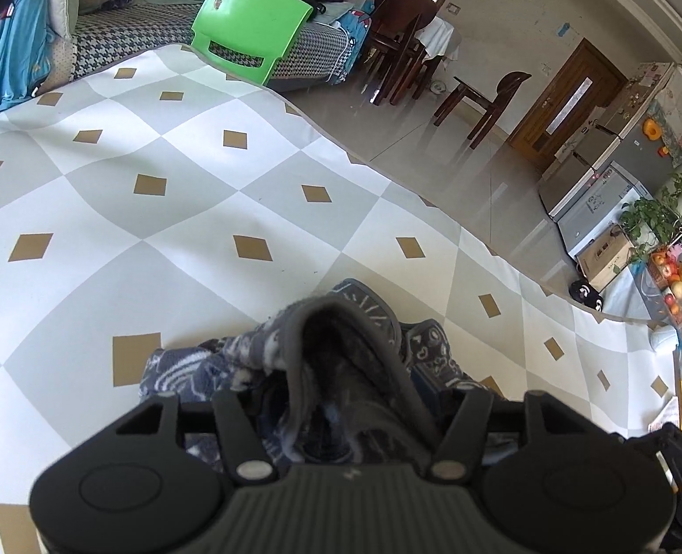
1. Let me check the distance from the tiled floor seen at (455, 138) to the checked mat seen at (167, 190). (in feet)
8.0
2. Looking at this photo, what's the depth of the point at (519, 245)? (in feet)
5.2
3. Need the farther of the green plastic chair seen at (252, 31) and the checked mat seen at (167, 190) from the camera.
green plastic chair
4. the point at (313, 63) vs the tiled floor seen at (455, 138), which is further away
tiled floor seen at (455, 138)
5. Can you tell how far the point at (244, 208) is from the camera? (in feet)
1.4
